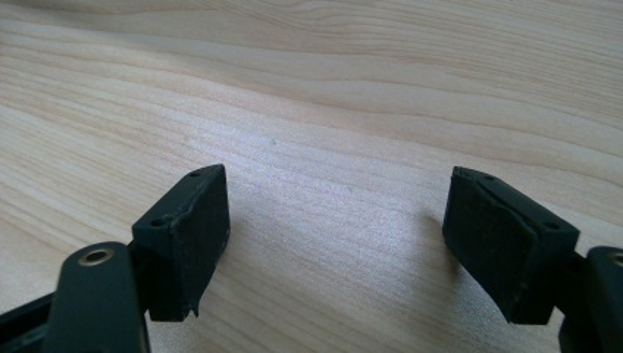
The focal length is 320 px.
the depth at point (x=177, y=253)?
6.3 centimeters

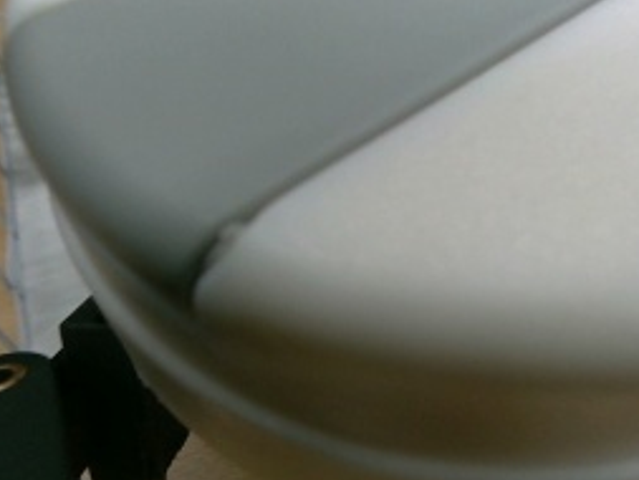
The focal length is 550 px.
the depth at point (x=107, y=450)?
7.9 centimeters

